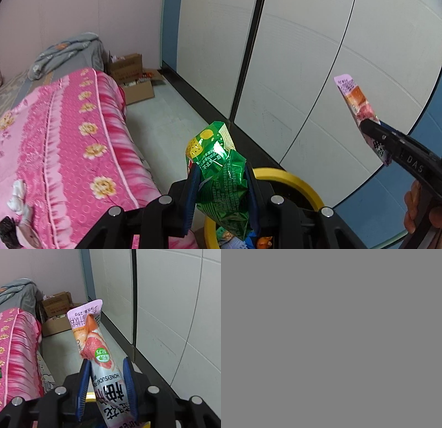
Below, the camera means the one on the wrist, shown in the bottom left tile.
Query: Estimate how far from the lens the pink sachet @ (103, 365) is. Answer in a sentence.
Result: Relative to the camera, the pink sachet @ (103, 365) sits at a depth of 110 mm.
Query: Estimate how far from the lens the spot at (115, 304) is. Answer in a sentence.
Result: Relative to the camera, the spot at (115, 304) sits at a depth of 1061 mm.
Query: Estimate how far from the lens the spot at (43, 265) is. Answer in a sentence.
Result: Relative to the camera, the spot at (43, 265) sits at a depth of 1392 mm.
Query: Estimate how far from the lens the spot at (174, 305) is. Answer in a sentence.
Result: Relative to the camera, the spot at (174, 305) sits at a depth of 507 mm.
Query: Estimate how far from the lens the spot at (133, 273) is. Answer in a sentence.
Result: Relative to the camera, the spot at (133, 273) sits at a depth of 686 mm.
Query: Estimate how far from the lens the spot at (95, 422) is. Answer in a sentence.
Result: Relative to the camera, the spot at (95, 422) sits at a depth of 427 mm.
